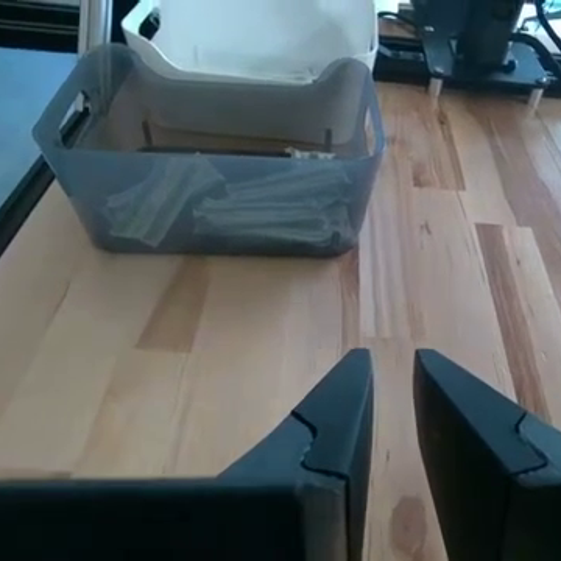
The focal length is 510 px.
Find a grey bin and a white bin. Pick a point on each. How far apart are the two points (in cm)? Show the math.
Grey bin: at (208, 165), depth ~ 28.4 cm
White bin: at (225, 39), depth ~ 48.6 cm
Difference across the image ~ 17.4 cm
Depth difference = 48.6 - 28.4 = 20.2 cm
Distance = sqrt(difference across the image**2 + depth difference**2) = sqrt(17.4**2 + 20.2**2) = 26.7 cm
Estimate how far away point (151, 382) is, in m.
0.264
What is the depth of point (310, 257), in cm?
33.8
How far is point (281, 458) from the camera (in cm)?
6.1
